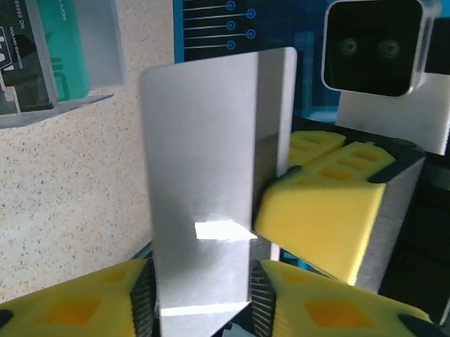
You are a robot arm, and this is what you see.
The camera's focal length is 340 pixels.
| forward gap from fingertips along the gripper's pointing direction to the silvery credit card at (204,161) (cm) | 1.0 |
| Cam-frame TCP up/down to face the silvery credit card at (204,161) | up |
